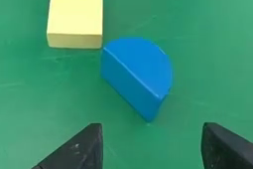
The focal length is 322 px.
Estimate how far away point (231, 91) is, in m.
0.18
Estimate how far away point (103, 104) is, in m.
0.17
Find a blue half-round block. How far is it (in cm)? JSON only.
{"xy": [137, 77], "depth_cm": 14.9}
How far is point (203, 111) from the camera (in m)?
0.18
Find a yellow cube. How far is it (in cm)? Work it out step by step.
Pixel: (75, 17)
Edge pixels: (48, 18), (102, 18)
Span in pixels = 102 - 48 = 54 px
Real span ≈ 3.0 cm
Depth = focal length · real span / span in pixels = 322 · 3.0 / 54 = 17.9 cm
